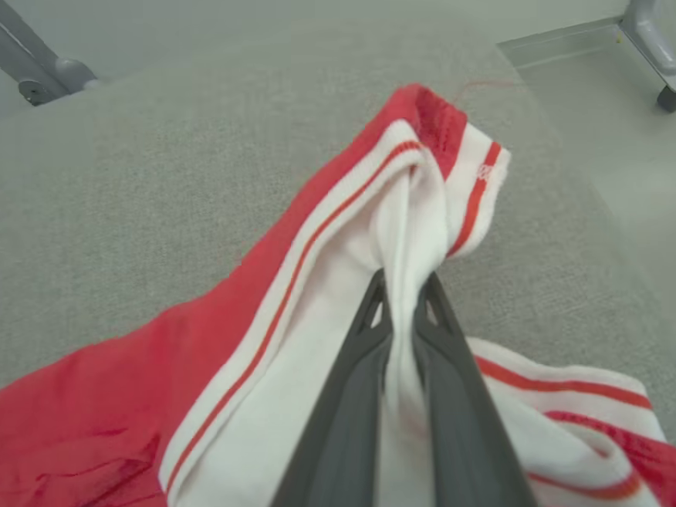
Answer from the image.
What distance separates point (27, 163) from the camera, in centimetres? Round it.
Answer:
29 cm from the camera.
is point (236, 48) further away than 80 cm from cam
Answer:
Nope.
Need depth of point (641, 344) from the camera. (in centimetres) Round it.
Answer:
About 16 cm from the camera.
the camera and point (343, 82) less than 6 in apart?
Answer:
Nope.
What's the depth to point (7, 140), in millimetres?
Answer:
It's roughly 316 mm from the lens.
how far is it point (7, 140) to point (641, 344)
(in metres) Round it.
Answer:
Somewhere around 0.45 m.
